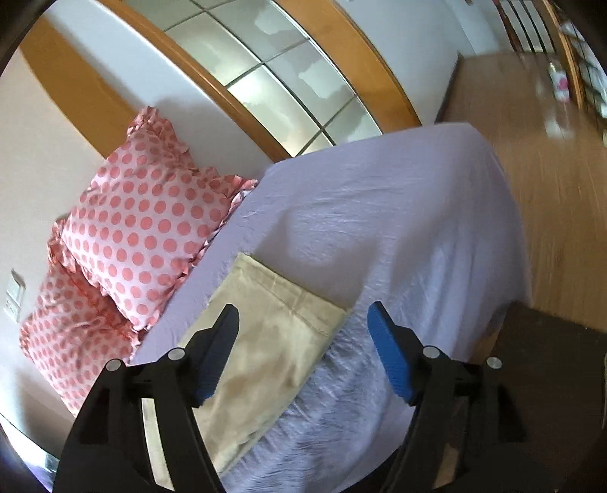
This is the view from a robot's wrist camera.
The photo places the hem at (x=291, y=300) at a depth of 184 mm.
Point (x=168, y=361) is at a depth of 69 mm.
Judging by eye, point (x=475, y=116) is 1274 mm from the camera.
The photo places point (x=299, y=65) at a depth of 1066 mm.
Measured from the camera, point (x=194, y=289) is 365 mm away.
